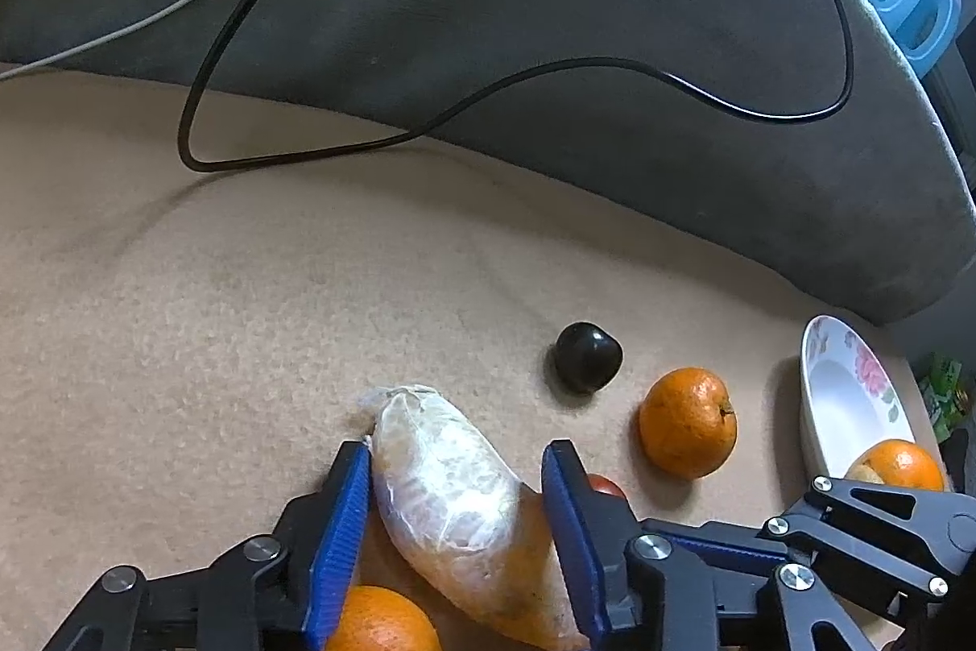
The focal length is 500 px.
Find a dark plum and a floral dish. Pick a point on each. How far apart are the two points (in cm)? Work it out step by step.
Dark plum: pixel (589, 358), depth ≈ 16.4 cm
Floral dish: pixel (838, 396), depth ≈ 25.7 cm
Gap in the image plane ≈ 21.2 cm
Depth gap = 25.7 - 16.4 = 9.3 cm
Straight-line distance = sqrt(gap in the image plane^2 + depth gap^2) = sqrt(21.2^2 + 9.3^2) = 23.2 cm
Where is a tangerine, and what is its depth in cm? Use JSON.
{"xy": [689, 422], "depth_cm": 15.4}
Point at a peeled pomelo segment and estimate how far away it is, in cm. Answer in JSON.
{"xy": [468, 509], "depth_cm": 10.9}
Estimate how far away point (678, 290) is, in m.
0.242
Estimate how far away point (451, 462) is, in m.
0.116
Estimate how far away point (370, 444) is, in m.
0.126
